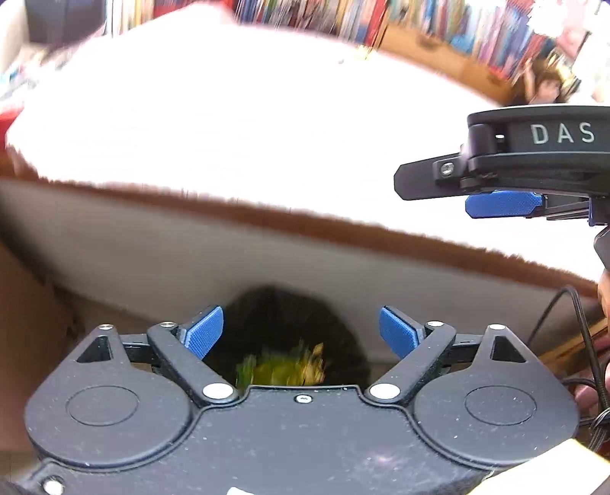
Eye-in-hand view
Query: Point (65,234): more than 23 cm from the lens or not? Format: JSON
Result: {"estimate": true}
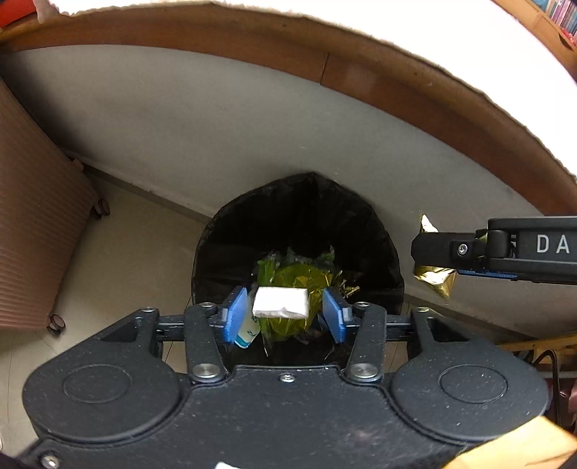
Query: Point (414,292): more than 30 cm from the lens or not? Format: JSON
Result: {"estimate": true}
